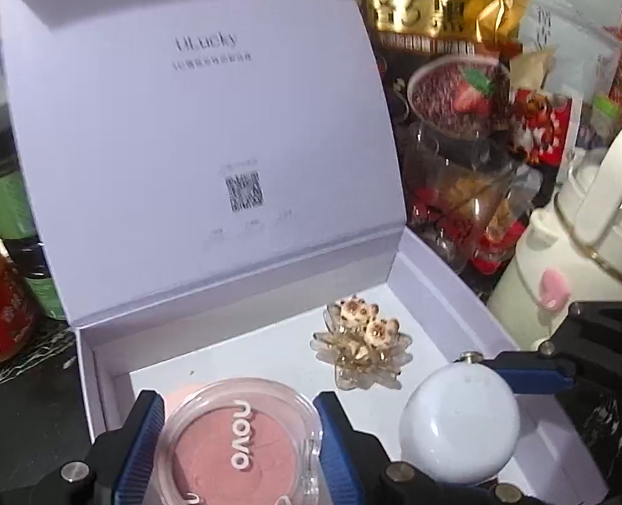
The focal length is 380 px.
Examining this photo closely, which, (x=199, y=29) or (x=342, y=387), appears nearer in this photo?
(x=199, y=29)

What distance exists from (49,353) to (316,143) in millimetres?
233

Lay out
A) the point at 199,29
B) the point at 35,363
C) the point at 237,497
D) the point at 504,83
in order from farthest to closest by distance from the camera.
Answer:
the point at 504,83
the point at 35,363
the point at 199,29
the point at 237,497

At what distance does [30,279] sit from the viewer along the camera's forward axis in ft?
0.667

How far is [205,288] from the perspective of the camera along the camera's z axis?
0.202m

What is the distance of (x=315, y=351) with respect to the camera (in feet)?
0.795

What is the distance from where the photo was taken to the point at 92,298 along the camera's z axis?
0.172 meters

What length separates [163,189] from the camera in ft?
0.601

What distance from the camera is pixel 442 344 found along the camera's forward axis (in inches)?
9.86

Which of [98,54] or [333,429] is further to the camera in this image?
[98,54]

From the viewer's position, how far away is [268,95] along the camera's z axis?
0.203 meters

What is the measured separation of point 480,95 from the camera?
0.909 ft

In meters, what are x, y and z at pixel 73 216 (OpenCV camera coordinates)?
(-0.118, -0.021, 0.163)

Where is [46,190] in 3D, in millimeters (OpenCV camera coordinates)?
(-130, -35, 154)

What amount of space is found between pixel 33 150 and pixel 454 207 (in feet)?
0.939

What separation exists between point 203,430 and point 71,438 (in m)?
0.148

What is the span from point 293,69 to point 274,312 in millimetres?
155

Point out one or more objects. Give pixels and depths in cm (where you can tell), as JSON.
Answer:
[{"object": "white box", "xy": [422, 278], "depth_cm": 25.5}, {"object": "round pink blush compact", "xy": [237, 465], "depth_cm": 9.4}, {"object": "handle", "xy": [616, 194]}]
